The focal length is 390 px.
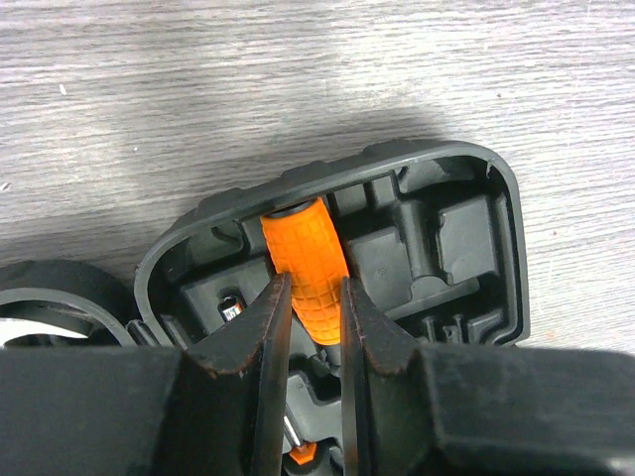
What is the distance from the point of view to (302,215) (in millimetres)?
136

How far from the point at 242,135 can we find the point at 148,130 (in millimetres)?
33

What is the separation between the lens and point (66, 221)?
0.15m

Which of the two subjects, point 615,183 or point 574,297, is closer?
point 615,183

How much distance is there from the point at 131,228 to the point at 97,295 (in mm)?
28

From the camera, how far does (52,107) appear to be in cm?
13.0

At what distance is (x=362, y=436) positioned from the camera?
0.212ft

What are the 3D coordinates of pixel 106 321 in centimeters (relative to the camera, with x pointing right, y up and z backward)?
(-7.6, -3.0, -13.9)

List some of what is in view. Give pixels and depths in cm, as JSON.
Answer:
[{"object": "ribbed orange handle", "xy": [303, 253], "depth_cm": 14.0}, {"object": "open moulded tool case", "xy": [486, 248], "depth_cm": 15.9}]

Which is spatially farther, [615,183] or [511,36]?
[615,183]

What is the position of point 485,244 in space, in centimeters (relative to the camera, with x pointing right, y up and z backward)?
(6.8, -0.2, -15.8)

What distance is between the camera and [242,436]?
0.06m

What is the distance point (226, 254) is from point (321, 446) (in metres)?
0.12

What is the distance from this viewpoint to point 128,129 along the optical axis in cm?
13.7

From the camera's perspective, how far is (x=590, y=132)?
0.17m

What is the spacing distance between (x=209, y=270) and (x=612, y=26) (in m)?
0.19

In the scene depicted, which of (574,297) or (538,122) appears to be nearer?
(538,122)

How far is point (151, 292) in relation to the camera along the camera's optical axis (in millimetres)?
136
